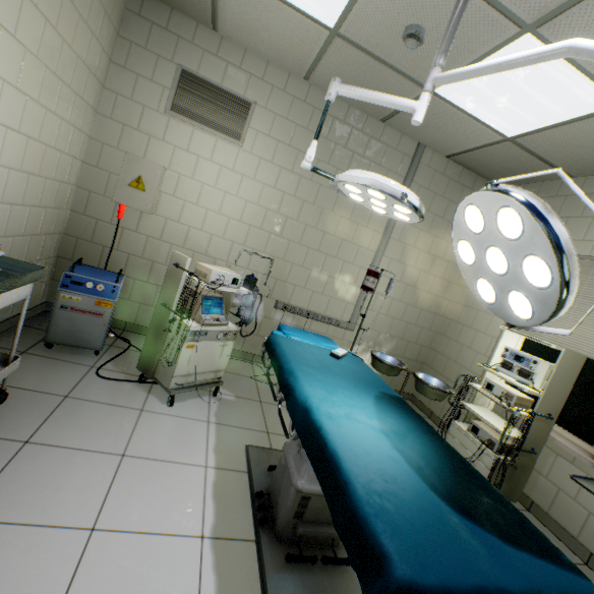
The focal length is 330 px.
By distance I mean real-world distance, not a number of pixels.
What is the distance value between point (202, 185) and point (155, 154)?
0.55m

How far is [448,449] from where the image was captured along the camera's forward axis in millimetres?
1492

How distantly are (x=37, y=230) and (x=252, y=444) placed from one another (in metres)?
2.59

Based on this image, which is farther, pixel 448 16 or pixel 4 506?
pixel 448 16

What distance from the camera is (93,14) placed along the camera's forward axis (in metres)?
2.63

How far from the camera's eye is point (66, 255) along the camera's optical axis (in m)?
3.45

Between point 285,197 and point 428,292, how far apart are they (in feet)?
7.85

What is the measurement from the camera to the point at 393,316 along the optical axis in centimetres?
450

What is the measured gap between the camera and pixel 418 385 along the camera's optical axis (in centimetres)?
300

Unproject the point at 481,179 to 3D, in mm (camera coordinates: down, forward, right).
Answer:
(-1597, 4350, 2513)

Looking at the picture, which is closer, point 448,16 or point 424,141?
point 448,16

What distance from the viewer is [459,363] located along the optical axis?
422cm

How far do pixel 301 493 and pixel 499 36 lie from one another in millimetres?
3072

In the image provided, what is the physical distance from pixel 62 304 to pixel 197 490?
1876 millimetres

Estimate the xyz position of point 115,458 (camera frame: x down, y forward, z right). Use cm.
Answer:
(95, 195, -107)

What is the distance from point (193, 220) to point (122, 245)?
0.80 metres

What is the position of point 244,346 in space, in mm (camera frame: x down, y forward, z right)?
(618, 4108, -652)

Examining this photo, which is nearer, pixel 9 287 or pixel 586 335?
pixel 9 287

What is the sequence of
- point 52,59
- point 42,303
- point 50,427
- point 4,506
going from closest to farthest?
1. point 4,506
2. point 50,427
3. point 52,59
4. point 42,303

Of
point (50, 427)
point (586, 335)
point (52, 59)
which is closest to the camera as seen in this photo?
point (50, 427)

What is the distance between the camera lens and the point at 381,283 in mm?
4348

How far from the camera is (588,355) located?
285cm

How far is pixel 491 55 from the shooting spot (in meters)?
2.30
